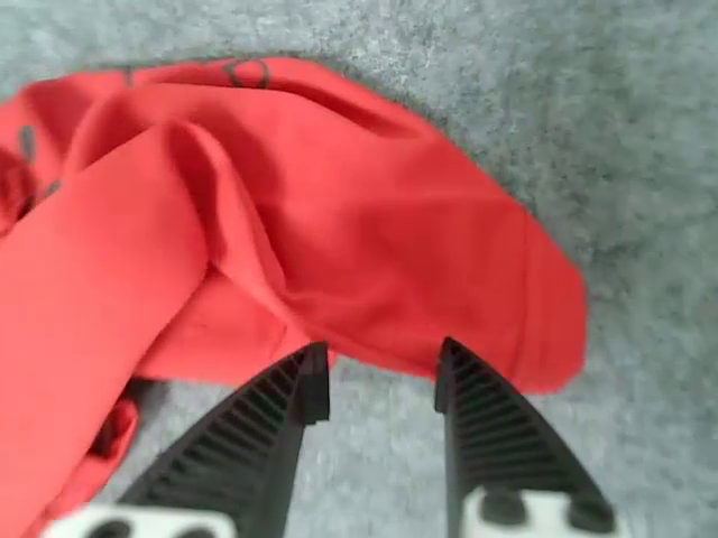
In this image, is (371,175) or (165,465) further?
(371,175)

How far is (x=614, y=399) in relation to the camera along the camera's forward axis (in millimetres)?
152

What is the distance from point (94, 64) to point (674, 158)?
0.185 m

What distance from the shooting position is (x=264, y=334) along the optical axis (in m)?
0.152

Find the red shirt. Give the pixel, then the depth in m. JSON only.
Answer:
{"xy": [338, 224], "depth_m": 0.143}

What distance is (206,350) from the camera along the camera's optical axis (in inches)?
6.11

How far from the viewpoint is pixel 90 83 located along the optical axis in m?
0.169

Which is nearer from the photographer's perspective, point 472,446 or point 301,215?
point 472,446

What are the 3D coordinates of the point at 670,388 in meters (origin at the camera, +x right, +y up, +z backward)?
(0.092, -0.035, -0.149)

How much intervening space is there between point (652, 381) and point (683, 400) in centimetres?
1.0

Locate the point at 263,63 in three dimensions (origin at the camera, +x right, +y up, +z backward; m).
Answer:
(-0.028, 0.062, -0.153)

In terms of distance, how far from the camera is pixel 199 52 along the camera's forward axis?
0.544 ft

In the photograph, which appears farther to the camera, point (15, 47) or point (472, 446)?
point (15, 47)

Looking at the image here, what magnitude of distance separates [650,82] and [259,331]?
132 mm

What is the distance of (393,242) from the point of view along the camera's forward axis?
143 millimetres

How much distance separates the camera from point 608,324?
150 mm

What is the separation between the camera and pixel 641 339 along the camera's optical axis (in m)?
0.149

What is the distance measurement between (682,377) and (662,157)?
0.064 meters
